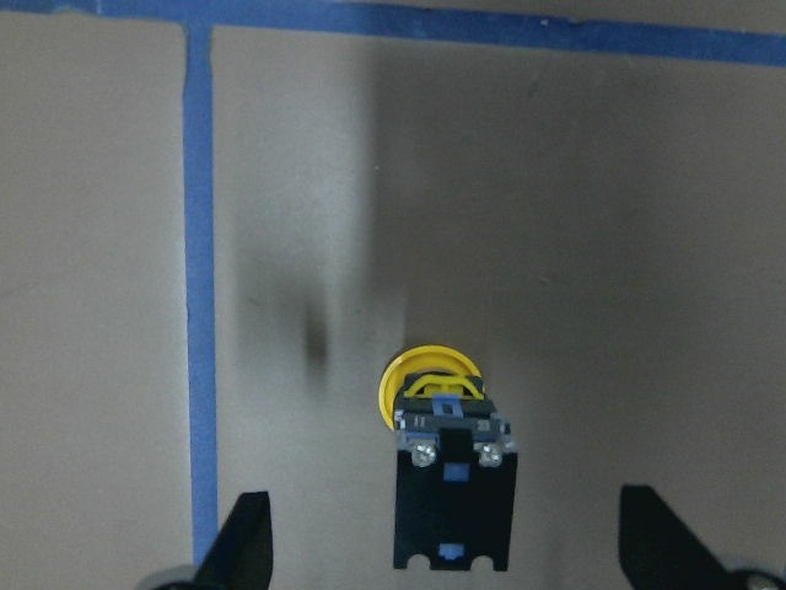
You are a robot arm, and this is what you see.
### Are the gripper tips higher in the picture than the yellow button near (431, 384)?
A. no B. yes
A

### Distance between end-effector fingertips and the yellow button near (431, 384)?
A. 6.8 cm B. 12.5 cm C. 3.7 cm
C

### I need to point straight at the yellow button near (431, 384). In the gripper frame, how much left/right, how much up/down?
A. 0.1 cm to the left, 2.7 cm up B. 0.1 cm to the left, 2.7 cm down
A

